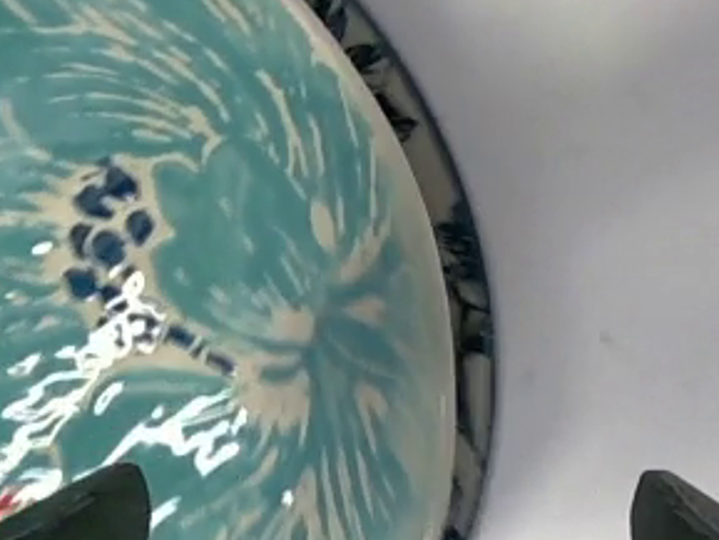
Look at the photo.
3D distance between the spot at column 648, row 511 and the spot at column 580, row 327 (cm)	8.3
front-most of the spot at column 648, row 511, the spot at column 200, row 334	spot at column 648, row 511
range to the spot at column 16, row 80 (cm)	19.3
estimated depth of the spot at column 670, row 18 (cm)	20.5
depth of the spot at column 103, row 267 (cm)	19.6
